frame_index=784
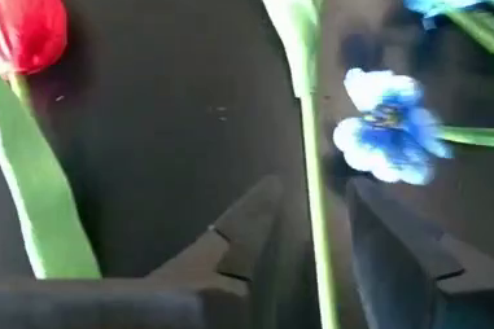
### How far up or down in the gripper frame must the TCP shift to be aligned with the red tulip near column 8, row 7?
4.6 cm up

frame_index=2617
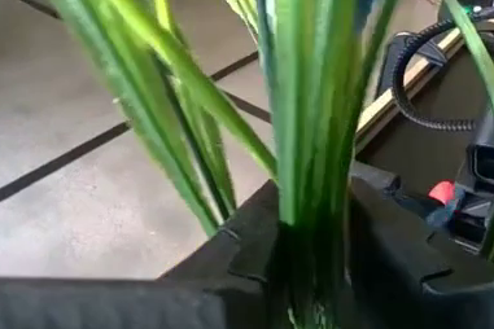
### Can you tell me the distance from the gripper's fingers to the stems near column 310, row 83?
~4.1 cm

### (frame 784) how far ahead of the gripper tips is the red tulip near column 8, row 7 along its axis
~3.6 cm

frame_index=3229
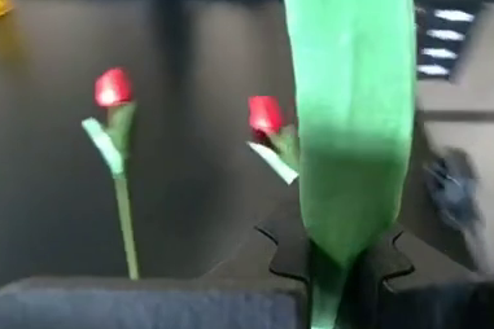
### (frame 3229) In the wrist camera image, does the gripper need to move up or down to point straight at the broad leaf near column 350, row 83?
Up

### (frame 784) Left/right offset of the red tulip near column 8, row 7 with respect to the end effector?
9.4 cm to the left

